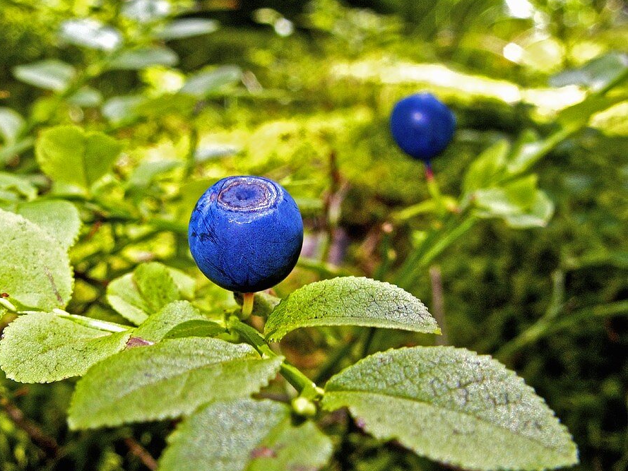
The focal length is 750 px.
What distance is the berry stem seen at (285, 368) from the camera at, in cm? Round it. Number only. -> 5
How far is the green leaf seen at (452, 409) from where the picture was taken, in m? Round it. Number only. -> 0.05
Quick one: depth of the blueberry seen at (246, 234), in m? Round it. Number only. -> 0.06
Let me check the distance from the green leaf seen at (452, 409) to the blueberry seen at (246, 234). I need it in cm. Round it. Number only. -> 2
